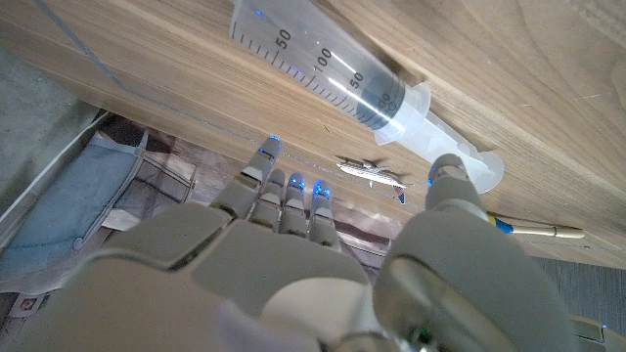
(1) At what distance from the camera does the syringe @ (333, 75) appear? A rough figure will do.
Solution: Approx. 16 cm
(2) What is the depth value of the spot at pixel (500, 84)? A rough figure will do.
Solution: Approx. 18 cm
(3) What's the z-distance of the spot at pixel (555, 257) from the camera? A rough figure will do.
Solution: Approx. 67 cm
